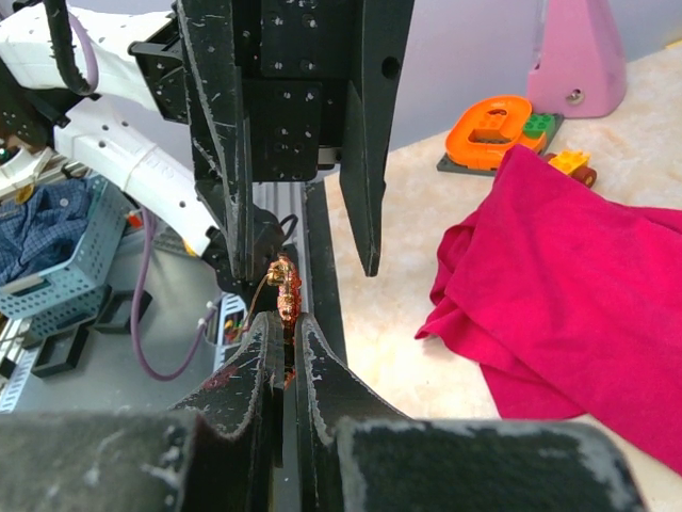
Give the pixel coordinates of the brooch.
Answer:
(283, 294)

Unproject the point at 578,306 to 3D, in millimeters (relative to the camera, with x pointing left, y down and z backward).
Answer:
(-213, 46, -433)

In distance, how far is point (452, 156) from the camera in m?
0.650

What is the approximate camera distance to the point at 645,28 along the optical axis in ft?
2.373

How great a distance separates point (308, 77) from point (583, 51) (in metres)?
0.532

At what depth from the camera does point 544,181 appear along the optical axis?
1.642 feet

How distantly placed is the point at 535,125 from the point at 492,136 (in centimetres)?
5.4

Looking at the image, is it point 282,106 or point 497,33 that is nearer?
point 282,106

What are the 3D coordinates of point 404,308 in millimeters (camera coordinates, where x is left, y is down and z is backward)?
(-70, 60, -530)

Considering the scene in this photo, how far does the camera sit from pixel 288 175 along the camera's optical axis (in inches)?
8.82

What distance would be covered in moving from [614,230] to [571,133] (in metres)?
0.224

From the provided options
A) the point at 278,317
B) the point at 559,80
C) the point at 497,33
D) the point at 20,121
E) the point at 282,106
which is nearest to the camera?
the point at 278,317

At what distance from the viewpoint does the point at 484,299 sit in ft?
1.548

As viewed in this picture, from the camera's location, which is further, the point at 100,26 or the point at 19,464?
the point at 100,26

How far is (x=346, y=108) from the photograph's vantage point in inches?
7.97

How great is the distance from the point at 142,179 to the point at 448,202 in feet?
1.254

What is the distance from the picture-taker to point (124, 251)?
82.0 centimetres

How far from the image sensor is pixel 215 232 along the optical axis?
0.482 meters
